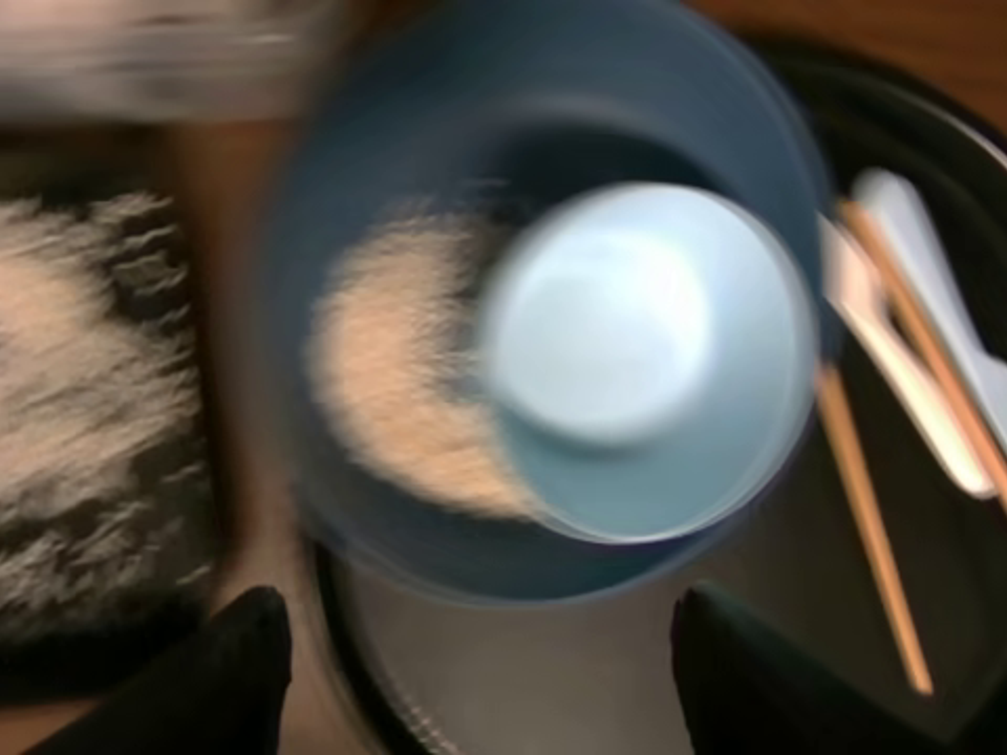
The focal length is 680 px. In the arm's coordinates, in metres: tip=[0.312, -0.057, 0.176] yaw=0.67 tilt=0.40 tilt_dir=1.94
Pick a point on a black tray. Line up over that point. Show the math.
Black tray: at (462, 672)
Spot straight below the gripper: (426, 435)
Offset right in the picture ~ 0.016 m
Offset up in the picture ~ -0.105 m
Picture right, in the arm's axes = (cos(yaw), sin(yaw)) = (cos(0.67), sin(0.67)) = (0.784, 0.621)
Picture up, in the arm's axes = (-sin(yaw), cos(yaw)) = (-0.621, 0.784)
Move = offset right * picture right + offset up * picture up = 0.016 * (0.784, 0.621) + (-0.105) * (-0.621, 0.784) = (0.078, -0.072) m
Goal = tip + move = (0.312, -0.057) + (0.078, -0.072) = (0.390, -0.129) m
Length of the move = sqrt(0.078**2 + (-0.072)**2) = 0.106 m
Lined up before the move (within 0.02 m)? 0.106 >= 0.02, so no
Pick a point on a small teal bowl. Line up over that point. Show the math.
Small teal bowl: at (649, 315)
Spot straight below the gripper: (426, 435)
Offset right in the picture ~ 0.086 m
Offset up in the picture ~ 0.047 m
Picture right, in the arm's axes = (cos(yaw), sin(yaw)) = (cos(0.67), sin(0.67)) = (0.784, 0.621)
Picture up, in the arm's axes = (-sin(yaw), cos(yaw)) = (-0.621, 0.784)
Move = offset right * picture right + offset up * picture up = 0.086 * (0.784, 0.621) + 0.047 * (-0.621, 0.784) = (0.038, 0.090) m
Goal = tip + move = (0.312, -0.057) + (0.038, 0.090) = (0.350, 0.033) m
Length of the move = sqrt(0.038**2 + 0.090**2) = 0.098 m
Lined up before the move (within 0.02 m)? 0.098 >= 0.02, so no
